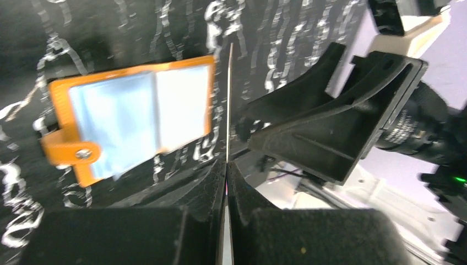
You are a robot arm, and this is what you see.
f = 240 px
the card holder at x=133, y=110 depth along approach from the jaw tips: 7.2 centimeters
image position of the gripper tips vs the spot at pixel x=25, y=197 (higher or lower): Higher
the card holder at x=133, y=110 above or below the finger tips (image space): Above
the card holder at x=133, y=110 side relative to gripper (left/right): Left
